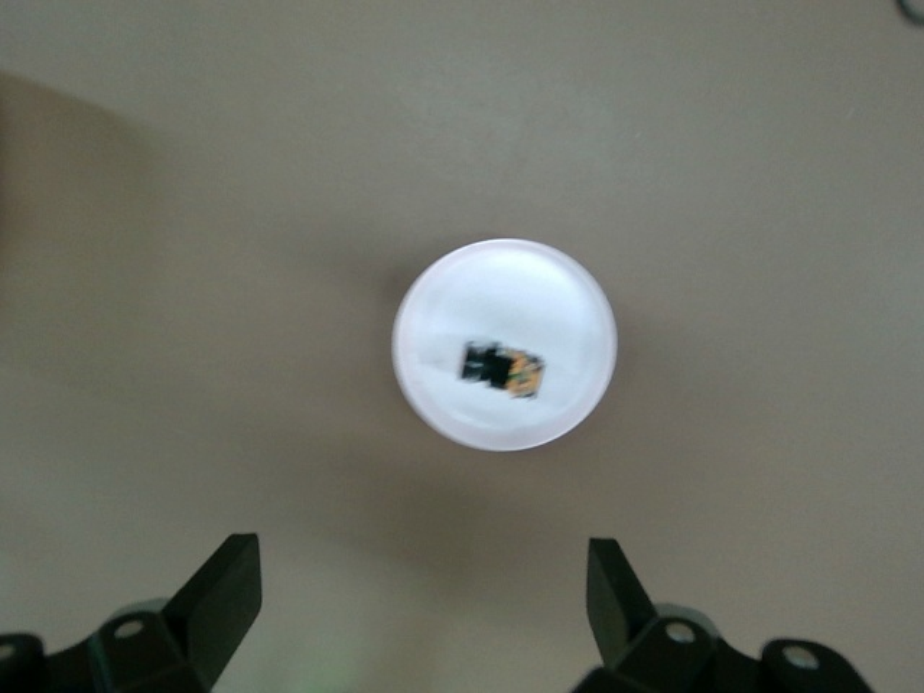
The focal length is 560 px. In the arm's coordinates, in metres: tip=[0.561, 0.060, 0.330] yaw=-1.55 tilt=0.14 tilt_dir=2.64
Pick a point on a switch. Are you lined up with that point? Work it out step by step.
Switch: pixel (504, 368)
Going straight down, the gripper lands at: (475, 328)
Error right in the picture ≈ 0.025 m
Error up in the picture ≈ -0.031 m
Picture right, in the arm's axes = (cos(yaw), sin(yaw)) = (cos(-1.55), sin(-1.55)) = (0.021, -1.000)
Picture up, in the arm's axes = (-sin(yaw), cos(yaw)) = (1.000, 0.021)
Move = error right * picture right + error up * picture up = 0.025 * (0.021, -1.000) + (-0.031) * (1.000, 0.021) = (-0.030, -0.026) m
Target = tip + move = (0.561, 0.060) + (-0.030, -0.026) = (0.531, 0.034) m
Length of the move = sqrt((-0.030)^2 + (-0.026)^2) = 0.040 m
Lined up (within 0.02 m)? 0.040 >= 0.02, so no
